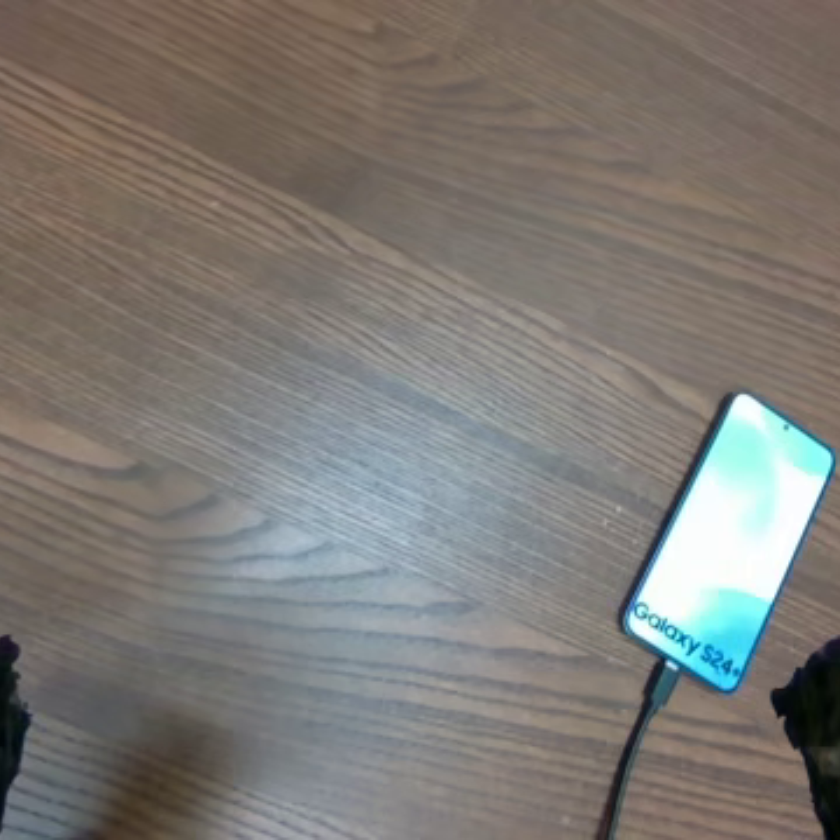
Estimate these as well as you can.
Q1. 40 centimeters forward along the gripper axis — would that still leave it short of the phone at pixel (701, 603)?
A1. No.

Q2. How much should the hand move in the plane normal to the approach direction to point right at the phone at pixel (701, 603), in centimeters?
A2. 17.2 right and 19.8 down

